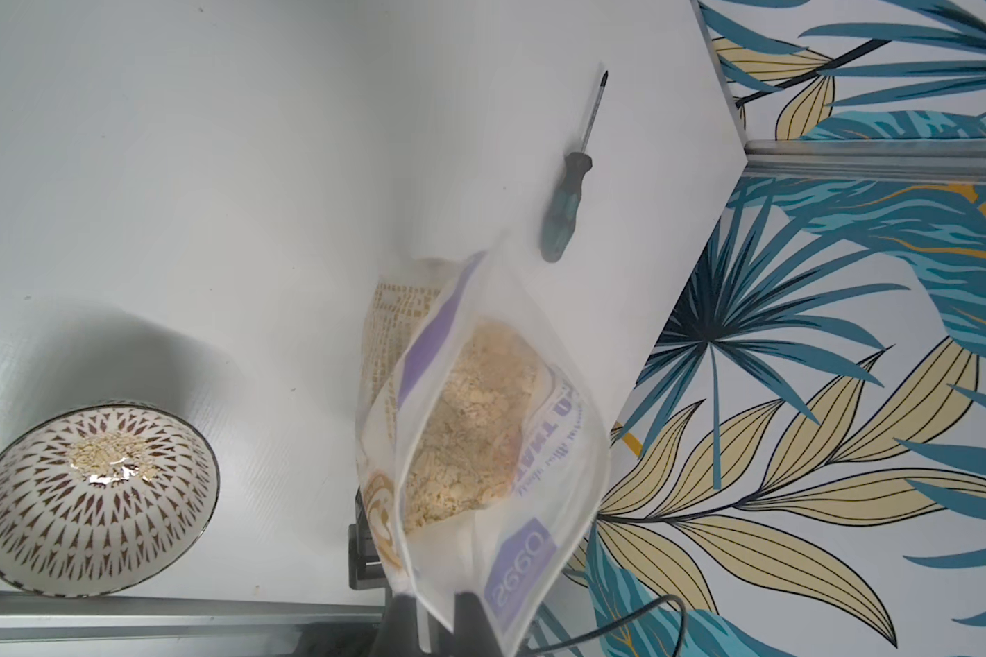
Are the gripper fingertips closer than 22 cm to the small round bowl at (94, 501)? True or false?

False.

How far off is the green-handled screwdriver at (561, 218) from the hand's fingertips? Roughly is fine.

I estimate 42 cm.

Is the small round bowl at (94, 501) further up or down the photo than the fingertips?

The small round bowl at (94, 501) is further up in the photo.

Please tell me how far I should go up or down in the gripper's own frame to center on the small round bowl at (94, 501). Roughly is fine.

The gripper should go 13 cm down.

